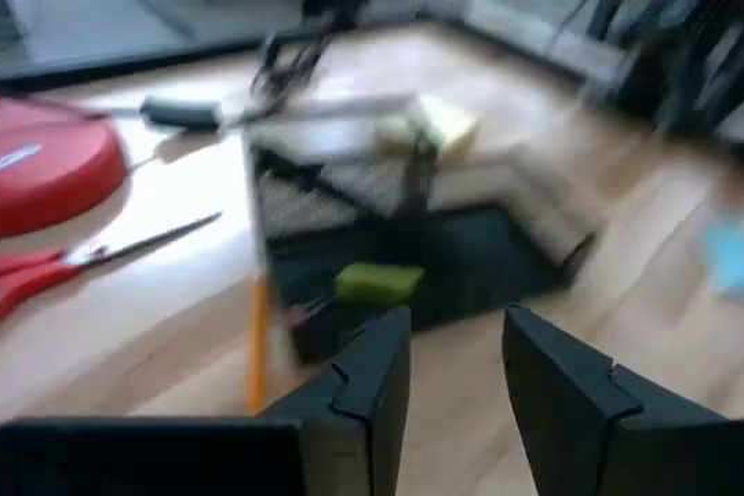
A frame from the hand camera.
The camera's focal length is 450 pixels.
### If the scissors at column 17, row 276 were nudged slightly to the left in the image, would the gap between it and the pencil at column 256, row 380 in the photo shrink?
No.

### From the point of view of a person staring straight into this camera, is the scissors at column 17, row 276 toward their left or right?
Right.

